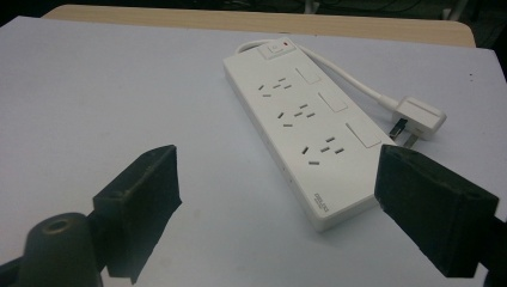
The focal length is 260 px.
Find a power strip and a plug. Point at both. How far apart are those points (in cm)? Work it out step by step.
Power strip: at (323, 138), depth ~ 21.4 cm
Plug: at (417, 116), depth ~ 20.7 cm
Difference in the image plane ~ 7.6 cm
Depth difference = 21.4 - 20.7 = 0.7 cm
Straight-line distance = sqrt(difference in the image plane**2 + depth difference**2) = sqrt(7.6**2 + 0.7**2) = 7.6 cm
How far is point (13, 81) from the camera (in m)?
0.38
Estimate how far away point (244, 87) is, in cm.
26.5
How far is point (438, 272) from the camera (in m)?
0.17
